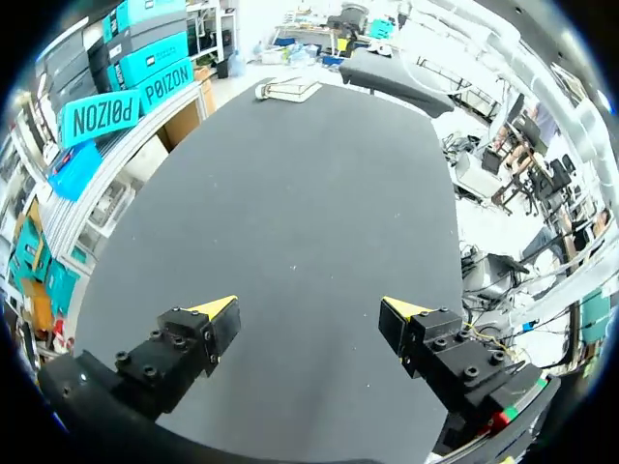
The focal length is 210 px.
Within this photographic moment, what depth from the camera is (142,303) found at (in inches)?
9.19

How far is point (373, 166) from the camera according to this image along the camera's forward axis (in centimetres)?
41.2

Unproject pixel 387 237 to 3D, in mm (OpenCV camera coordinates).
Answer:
(131, 12, 326)

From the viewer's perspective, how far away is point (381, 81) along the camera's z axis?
84.0 cm

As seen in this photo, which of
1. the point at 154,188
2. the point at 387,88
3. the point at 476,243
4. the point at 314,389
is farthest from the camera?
the point at 476,243

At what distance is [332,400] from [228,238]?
28.2 cm

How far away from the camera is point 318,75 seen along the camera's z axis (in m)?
2.74

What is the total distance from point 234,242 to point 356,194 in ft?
0.75

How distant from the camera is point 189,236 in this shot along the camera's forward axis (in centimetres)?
30.0

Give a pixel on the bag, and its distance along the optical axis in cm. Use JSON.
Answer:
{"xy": [287, 91], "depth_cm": 52.6}

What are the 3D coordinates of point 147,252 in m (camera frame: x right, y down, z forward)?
(-0.285, 0.040, 0.277)

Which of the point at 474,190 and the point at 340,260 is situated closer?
the point at 340,260

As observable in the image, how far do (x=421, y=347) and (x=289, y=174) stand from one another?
36.2 cm

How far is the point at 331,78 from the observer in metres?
2.70

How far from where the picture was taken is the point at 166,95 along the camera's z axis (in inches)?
23.63

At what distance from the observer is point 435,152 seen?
48.2cm

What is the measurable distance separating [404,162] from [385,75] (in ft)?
2.76

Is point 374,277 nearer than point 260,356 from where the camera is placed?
No
